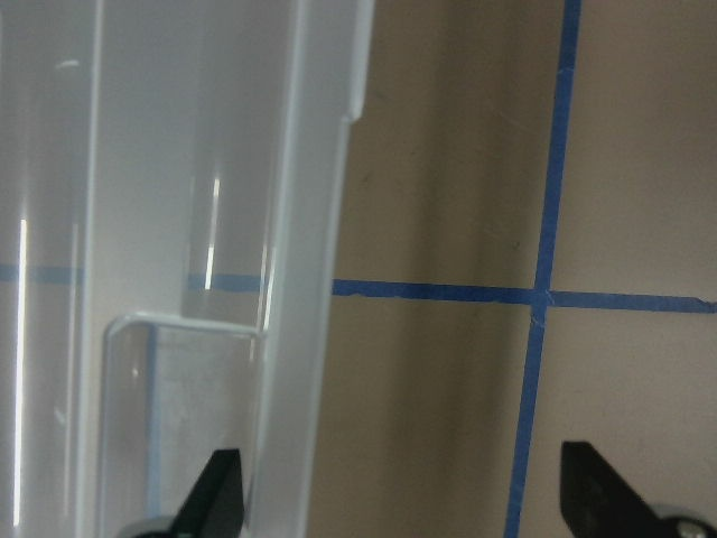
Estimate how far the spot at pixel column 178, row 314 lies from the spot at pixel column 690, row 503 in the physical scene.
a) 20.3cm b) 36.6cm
b
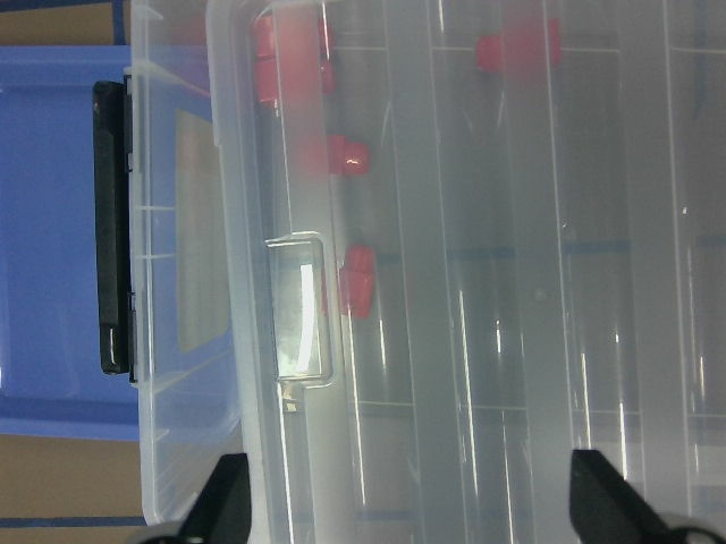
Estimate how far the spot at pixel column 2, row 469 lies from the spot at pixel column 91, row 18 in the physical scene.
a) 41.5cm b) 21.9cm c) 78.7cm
a
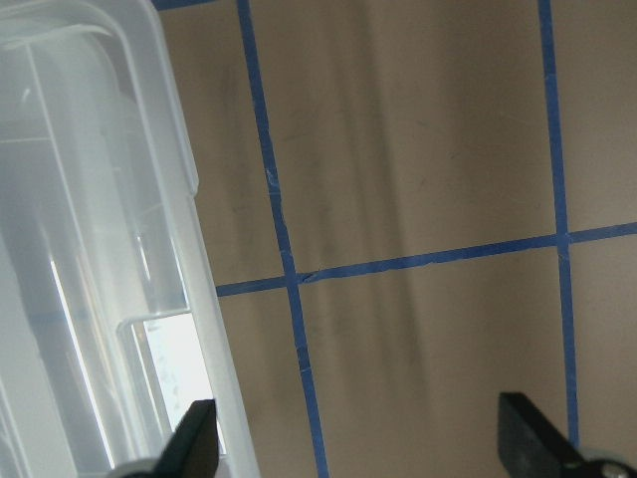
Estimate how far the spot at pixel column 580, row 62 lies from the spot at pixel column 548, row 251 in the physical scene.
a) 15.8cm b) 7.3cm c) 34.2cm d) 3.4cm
a
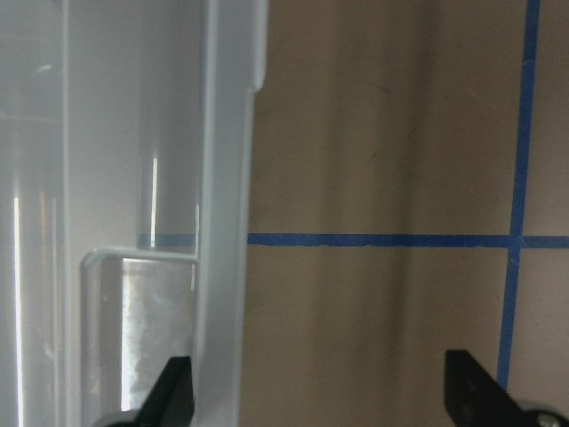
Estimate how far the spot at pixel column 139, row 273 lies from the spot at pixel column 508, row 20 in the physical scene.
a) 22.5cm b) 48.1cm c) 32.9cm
c
